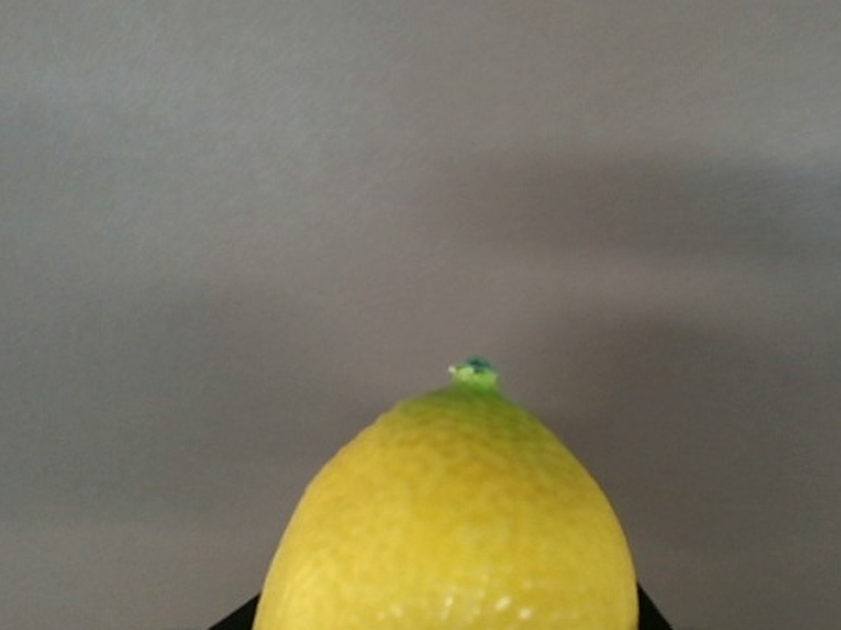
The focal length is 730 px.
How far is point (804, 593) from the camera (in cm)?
27.8
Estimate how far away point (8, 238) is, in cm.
23.8
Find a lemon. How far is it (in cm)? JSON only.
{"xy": [449, 608], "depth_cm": 9.6}
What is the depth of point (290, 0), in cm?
22.5
